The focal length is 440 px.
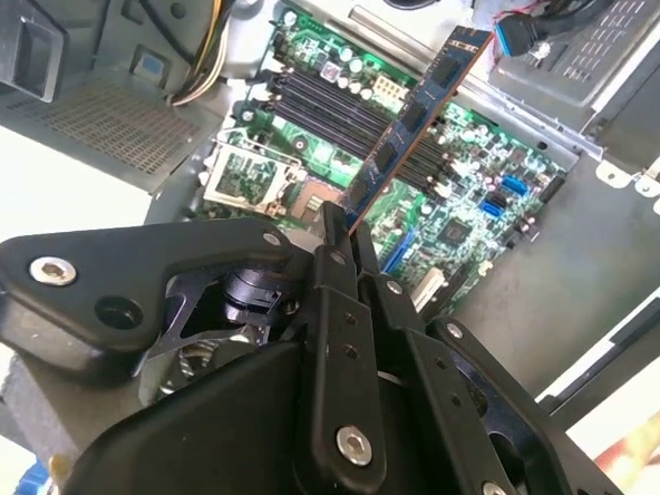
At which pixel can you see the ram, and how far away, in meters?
(415, 116), 0.143 meters

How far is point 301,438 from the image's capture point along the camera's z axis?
2.53 inches

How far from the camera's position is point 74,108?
0.233 meters

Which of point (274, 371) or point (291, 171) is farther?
point (291, 171)

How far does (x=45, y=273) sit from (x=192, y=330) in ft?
0.126

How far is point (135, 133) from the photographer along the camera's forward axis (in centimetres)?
24.4

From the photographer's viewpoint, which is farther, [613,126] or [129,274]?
[613,126]

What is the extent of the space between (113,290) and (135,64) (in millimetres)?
299

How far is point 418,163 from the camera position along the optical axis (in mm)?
334

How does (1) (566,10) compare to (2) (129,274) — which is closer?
(2) (129,274)

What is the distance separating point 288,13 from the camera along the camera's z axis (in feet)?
0.946

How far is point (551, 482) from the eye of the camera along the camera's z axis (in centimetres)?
8.0

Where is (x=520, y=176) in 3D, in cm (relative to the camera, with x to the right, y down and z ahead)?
(14.8, -5.5, 34.3)

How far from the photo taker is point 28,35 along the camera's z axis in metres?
0.170

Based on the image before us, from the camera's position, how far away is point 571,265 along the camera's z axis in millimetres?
306

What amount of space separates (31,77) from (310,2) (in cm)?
18.5

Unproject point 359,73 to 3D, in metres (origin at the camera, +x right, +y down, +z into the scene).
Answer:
(0.020, -0.121, 0.305)

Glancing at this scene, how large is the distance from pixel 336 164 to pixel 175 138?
0.406ft
